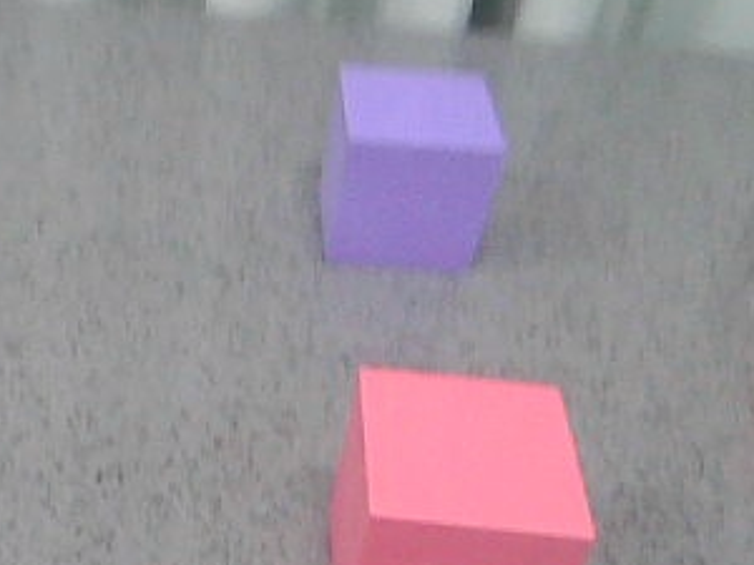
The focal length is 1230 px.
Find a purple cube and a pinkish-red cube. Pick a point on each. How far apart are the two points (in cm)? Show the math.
Purple cube: at (415, 164), depth: about 47.2 cm
Pinkish-red cube: at (463, 511), depth: about 32.4 cm
Offset across the image: about 12.3 cm
Depth offset = 47.2 - 32.4 = 14.8 cm
Total distance = sqrt(offset across the image^2 + depth offset^2) = sqrt(12.3^2 + 14.8^2) = 19.2 cm
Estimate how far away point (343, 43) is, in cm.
65.2
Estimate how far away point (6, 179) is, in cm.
53.0
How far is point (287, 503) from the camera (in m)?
0.40
